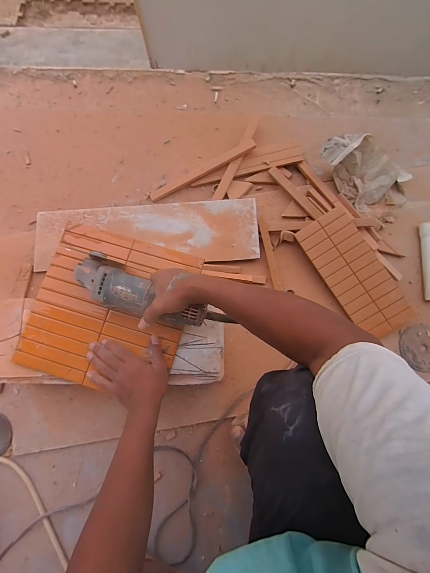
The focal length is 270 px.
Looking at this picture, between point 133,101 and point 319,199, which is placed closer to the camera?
point 319,199

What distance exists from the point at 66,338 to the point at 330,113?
2.899 ft

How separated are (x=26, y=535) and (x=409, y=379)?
793 millimetres

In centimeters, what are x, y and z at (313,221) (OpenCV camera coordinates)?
(22.9, -15.1, 61.8)

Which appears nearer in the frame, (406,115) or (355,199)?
(355,199)

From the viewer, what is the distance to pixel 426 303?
0.607 m

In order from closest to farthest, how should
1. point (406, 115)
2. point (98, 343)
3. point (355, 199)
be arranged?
1. point (98, 343)
2. point (355, 199)
3. point (406, 115)

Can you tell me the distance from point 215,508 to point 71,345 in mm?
449

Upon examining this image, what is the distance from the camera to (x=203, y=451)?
57.7 cm

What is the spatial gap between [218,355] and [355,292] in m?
0.344

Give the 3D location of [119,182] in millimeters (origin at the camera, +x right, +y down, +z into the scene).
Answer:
(-253, -275, 705)

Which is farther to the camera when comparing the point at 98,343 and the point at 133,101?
the point at 133,101

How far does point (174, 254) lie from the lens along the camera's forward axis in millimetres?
541

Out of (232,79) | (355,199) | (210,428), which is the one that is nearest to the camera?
(210,428)

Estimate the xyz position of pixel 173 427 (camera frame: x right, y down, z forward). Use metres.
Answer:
(-0.091, 0.309, 0.584)

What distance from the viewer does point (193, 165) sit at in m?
0.699

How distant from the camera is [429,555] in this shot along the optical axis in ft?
0.398

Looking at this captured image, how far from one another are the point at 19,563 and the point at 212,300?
700mm

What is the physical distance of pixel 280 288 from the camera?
61.8cm

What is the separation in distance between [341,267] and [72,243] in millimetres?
580

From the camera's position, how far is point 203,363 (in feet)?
1.675

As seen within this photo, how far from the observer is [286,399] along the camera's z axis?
0.880ft

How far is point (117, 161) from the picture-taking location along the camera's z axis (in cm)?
71.5
